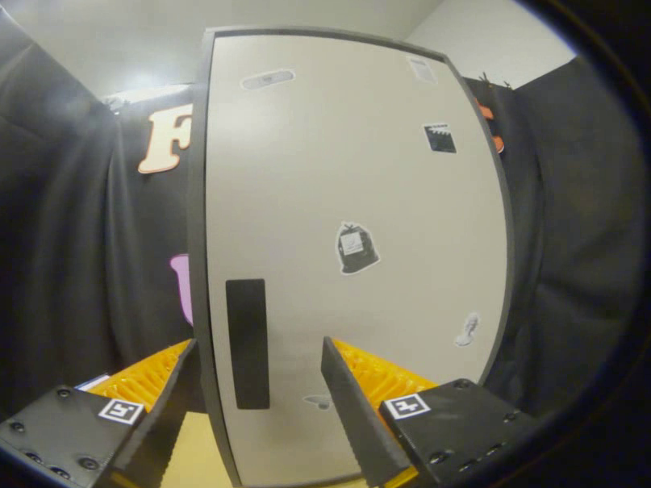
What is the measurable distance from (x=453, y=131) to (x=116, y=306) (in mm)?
1037

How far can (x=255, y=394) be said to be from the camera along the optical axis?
0.198 meters

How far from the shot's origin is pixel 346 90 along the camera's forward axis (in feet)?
0.787

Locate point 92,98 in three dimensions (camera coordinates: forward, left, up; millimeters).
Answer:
(563, 857, 672)

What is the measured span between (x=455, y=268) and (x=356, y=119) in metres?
0.195

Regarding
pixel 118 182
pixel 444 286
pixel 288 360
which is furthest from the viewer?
pixel 118 182

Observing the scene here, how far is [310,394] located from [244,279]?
13.9 cm

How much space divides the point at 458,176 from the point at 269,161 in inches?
8.00

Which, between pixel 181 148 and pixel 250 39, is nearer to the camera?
pixel 250 39

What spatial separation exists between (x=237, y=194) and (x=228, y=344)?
14.6 centimetres

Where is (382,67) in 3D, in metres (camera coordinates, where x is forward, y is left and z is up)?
(0.258, -0.090, 0.249)

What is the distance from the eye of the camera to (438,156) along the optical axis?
0.838 ft

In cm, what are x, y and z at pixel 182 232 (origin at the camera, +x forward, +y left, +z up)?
(75.1, 44.9, 4.0)

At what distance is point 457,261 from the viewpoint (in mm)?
251

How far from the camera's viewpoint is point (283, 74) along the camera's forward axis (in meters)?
0.227

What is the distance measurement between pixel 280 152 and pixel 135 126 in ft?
3.413

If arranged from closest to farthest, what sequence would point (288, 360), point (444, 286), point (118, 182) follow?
point (288, 360) → point (444, 286) → point (118, 182)

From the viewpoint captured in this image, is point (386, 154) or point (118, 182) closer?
point (386, 154)

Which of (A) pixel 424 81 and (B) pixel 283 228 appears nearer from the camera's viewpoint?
(B) pixel 283 228

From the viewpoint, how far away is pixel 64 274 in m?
0.488

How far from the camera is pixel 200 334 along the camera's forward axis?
0.190 meters

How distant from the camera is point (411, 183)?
0.244 metres

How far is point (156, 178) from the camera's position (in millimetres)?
756
